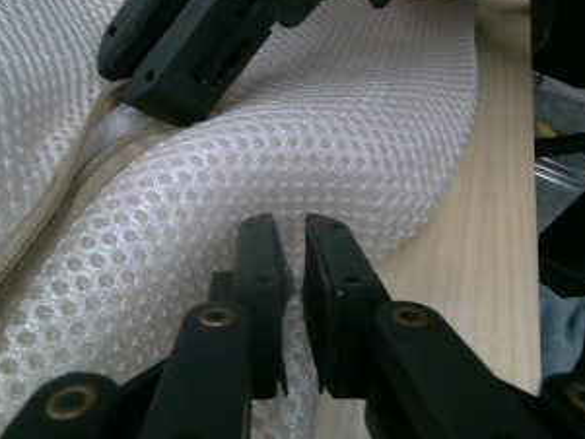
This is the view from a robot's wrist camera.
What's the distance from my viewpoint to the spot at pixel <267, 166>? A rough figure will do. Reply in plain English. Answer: The z-distance from the camera to the spot at pixel <267, 166> is 98 mm.
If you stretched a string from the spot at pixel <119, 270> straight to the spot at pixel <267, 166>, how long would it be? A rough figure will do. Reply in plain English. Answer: The actual distance between the spot at pixel <119, 270> and the spot at pixel <267, 166> is close to 42 mm.
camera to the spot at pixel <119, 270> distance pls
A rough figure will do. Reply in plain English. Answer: Along the camera's viewing axis, the spot at pixel <119, 270> is 94 mm out.
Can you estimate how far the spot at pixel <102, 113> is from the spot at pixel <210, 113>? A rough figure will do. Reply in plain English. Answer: The distance separating the spot at pixel <210, 113> and the spot at pixel <102, 113> is roughly 32 mm.
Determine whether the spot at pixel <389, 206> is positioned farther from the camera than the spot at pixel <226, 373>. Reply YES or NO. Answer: YES
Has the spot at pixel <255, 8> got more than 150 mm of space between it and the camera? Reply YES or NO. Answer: NO
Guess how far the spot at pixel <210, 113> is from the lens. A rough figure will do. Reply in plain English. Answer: Relative to the camera, the spot at pixel <210, 113> sits at a depth of 123 mm.
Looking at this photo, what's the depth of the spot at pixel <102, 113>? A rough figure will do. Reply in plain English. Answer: The spot at pixel <102, 113> lies at roughly 120 mm from the camera.
